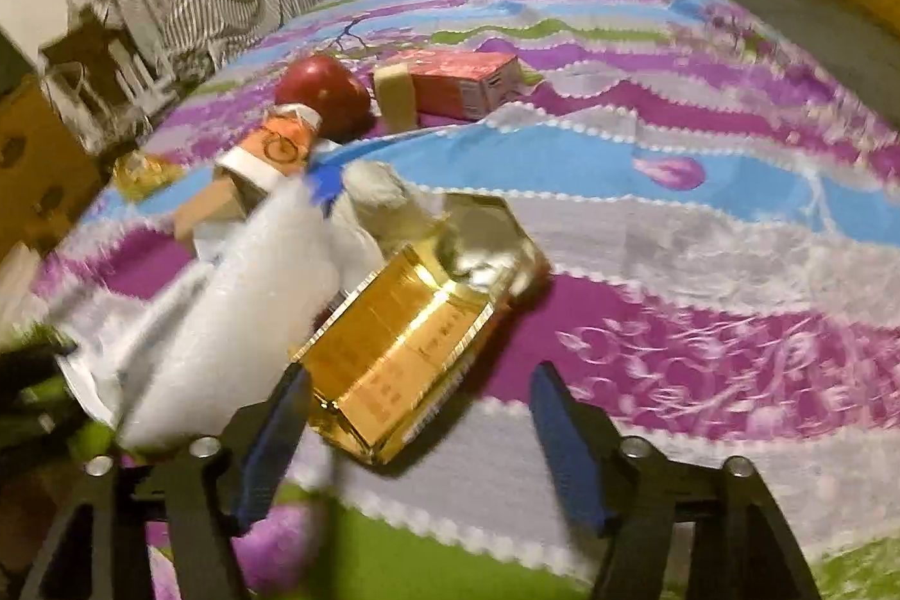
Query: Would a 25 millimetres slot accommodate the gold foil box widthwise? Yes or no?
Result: no
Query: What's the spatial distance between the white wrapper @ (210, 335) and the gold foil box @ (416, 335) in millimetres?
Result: 70
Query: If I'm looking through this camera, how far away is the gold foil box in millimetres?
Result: 131
